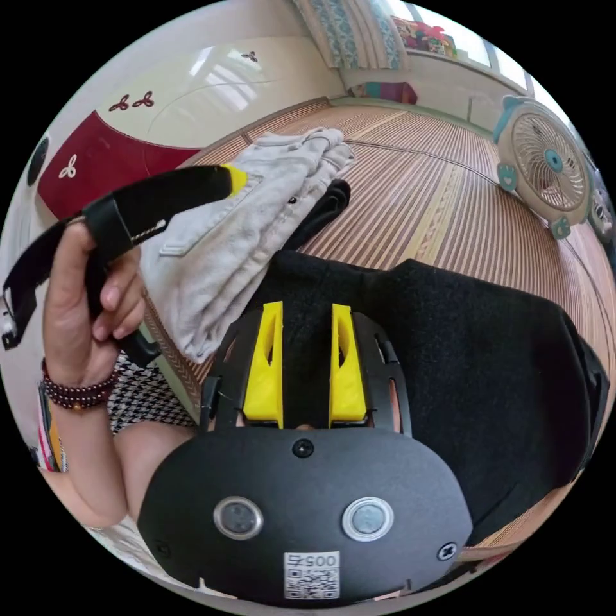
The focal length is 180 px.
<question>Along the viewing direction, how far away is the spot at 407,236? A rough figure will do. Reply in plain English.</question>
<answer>227 millimetres or so.</answer>
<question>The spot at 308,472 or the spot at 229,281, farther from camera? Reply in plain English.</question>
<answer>the spot at 229,281</answer>
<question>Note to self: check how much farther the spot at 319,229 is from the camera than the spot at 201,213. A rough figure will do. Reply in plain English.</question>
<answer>By about 68 millimetres.</answer>
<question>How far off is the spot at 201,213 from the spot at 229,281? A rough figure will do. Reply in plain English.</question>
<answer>Straight line: 127 millimetres.</answer>
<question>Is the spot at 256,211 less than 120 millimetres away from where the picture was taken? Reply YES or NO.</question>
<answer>NO.</answer>
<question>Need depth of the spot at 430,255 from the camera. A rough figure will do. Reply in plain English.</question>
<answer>Estimated at 209 millimetres.</answer>
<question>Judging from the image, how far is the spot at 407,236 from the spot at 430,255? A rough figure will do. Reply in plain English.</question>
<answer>It's about 44 millimetres.</answer>
